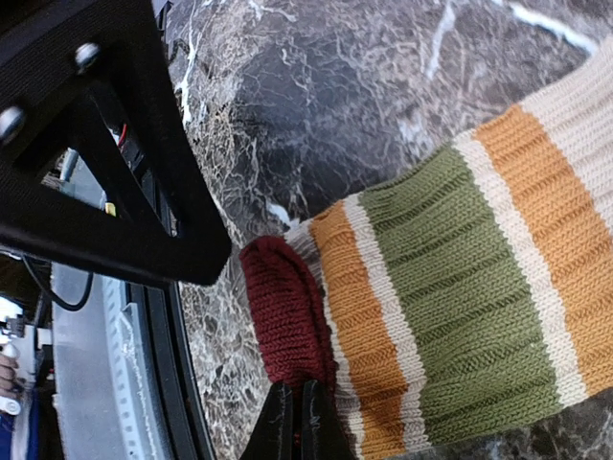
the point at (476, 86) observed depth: 3.2 inches
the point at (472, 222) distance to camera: 2.9 inches
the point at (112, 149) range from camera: 4.0 inches
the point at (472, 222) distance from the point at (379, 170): 1.4 inches
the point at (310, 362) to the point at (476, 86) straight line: 3.8 inches
